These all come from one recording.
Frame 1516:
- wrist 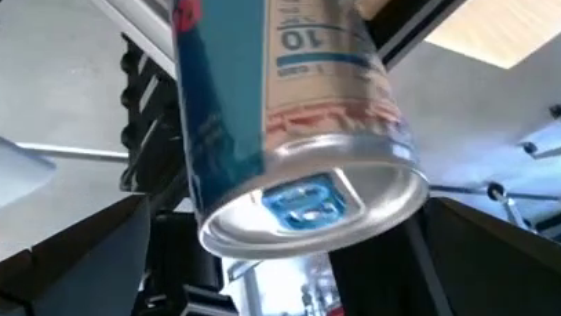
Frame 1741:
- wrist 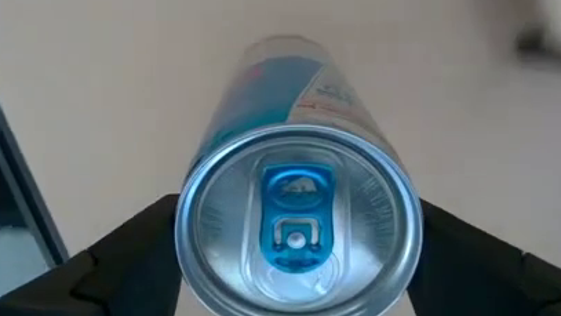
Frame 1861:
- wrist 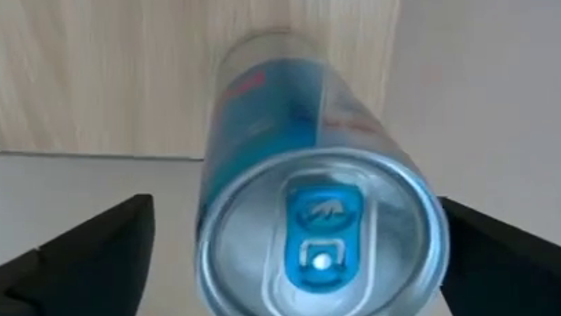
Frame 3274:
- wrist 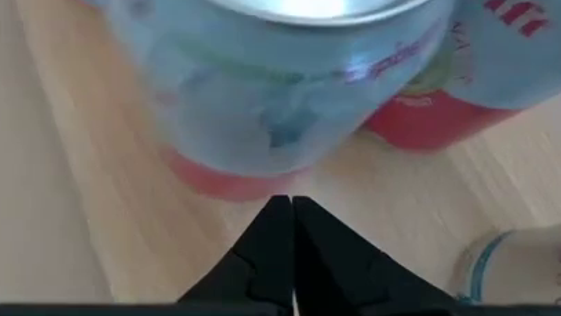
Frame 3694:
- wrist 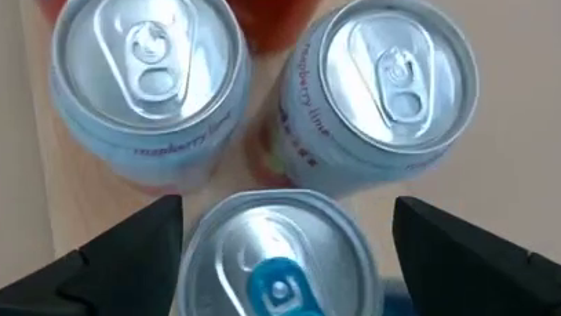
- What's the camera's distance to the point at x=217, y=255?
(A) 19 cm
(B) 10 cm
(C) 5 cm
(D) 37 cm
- B
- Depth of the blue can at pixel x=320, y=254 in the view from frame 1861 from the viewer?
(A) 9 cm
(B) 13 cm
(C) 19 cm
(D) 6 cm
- A
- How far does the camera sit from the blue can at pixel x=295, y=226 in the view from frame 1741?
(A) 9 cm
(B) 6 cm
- A
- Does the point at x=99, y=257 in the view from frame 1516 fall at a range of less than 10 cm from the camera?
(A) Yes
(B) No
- A
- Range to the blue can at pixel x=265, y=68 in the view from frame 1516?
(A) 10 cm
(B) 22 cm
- A
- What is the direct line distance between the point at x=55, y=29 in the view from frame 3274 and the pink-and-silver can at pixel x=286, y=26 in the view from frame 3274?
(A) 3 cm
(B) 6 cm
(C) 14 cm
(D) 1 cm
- C
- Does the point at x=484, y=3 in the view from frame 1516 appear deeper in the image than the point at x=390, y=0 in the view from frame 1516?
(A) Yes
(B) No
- A
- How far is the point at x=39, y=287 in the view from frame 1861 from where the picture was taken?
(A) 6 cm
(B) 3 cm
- A
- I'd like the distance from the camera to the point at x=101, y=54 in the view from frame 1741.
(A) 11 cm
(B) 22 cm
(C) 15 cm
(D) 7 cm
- B
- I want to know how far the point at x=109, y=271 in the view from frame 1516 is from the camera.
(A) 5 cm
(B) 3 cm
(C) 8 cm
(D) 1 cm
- C
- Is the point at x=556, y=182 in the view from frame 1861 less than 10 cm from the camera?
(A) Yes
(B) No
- B
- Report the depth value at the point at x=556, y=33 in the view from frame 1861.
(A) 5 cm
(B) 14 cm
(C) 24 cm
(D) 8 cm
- C
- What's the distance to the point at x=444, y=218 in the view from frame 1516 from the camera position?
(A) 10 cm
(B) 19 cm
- A
